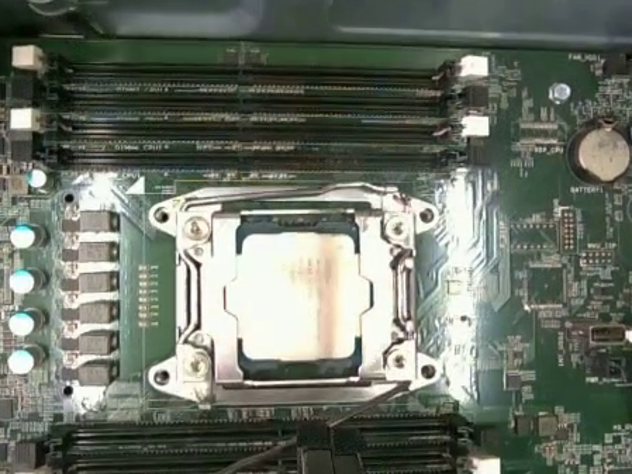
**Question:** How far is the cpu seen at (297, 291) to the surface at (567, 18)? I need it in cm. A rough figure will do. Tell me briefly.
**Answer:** Best guess: 13 centimetres.

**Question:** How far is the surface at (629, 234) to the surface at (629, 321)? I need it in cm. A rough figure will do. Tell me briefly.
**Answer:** Best guess: 3 centimetres.

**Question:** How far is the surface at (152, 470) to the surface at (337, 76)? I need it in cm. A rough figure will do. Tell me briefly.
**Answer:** Best guess: 15 centimetres.

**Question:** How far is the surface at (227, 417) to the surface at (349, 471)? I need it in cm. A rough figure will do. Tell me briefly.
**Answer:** Best guess: 8 centimetres.

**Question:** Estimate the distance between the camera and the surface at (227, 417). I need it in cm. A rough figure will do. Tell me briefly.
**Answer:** 19 centimetres, roughly.

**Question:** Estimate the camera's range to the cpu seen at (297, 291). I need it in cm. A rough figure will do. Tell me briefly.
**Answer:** The cpu seen at (297, 291) sits about 19 centimetres away.

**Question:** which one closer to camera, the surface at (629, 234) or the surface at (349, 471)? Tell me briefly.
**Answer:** The surface at (349, 471), it seems.

